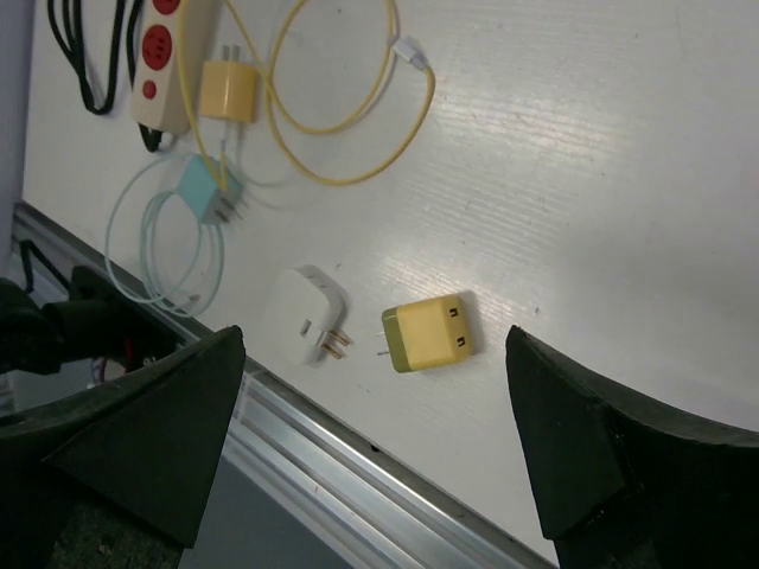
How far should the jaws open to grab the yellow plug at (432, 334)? I'd estimate 53 mm.
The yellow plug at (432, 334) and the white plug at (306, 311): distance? I get 109 mm.
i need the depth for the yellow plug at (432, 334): Maybe 275 mm.
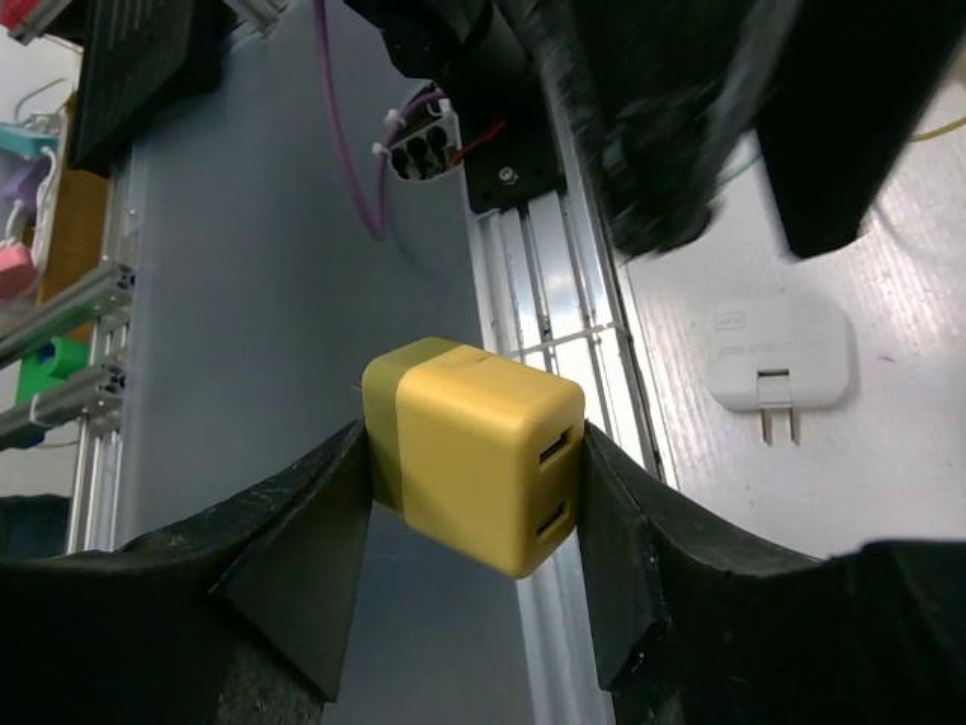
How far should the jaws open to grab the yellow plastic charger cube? I'd estimate 49 mm.
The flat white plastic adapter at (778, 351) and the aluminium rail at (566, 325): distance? I get 124 mm.
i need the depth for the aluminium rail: Maybe 368 mm.
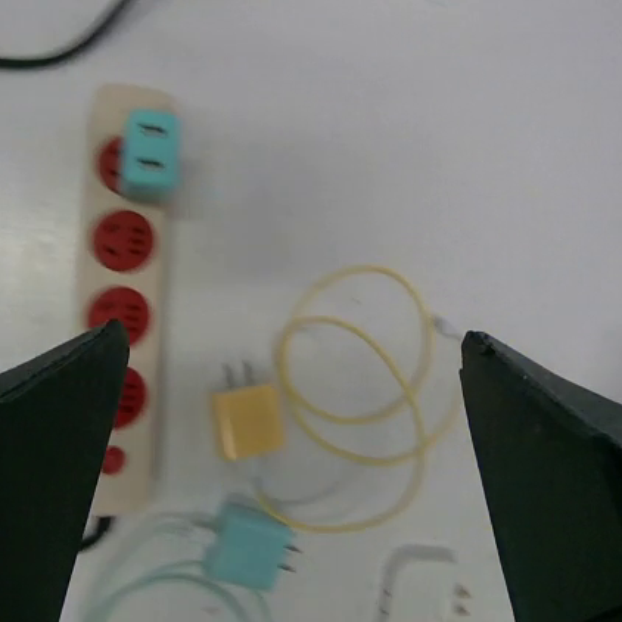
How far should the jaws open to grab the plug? I'd estimate 32 mm.
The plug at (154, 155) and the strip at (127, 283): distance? I get 77 mm.
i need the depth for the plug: Maybe 316 mm.
